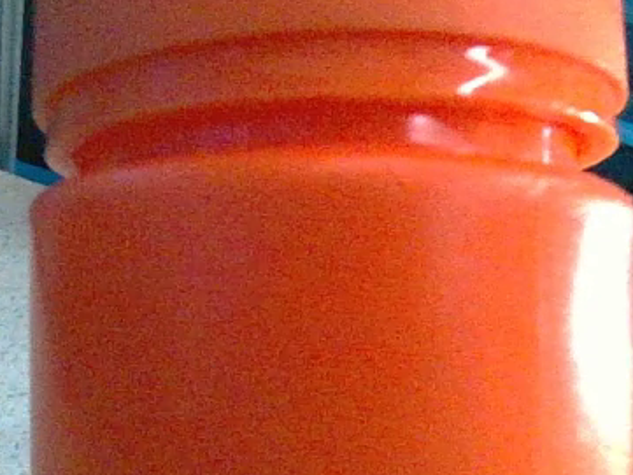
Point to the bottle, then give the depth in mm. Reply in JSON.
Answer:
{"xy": [335, 353], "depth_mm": 46}

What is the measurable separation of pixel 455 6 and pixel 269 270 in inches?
0.89

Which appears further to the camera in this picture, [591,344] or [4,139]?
[4,139]

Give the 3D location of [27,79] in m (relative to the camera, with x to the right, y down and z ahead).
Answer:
(-0.311, -0.169, 0.744)

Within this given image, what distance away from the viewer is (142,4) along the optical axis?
51mm

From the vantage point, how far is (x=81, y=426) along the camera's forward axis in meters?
0.05

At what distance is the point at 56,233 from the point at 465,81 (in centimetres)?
3.3

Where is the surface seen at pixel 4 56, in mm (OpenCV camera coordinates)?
(-327, -189, 726)

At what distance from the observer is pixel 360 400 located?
4.5 centimetres

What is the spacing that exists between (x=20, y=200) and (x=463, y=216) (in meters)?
0.70

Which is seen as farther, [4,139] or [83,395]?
[4,139]

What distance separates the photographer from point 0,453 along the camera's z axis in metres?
0.38

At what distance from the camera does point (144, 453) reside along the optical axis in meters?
0.05

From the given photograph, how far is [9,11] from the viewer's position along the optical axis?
71.0 cm

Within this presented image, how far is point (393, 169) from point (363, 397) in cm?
1.6

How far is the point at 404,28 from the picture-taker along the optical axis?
4.8 cm

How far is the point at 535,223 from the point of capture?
49 mm
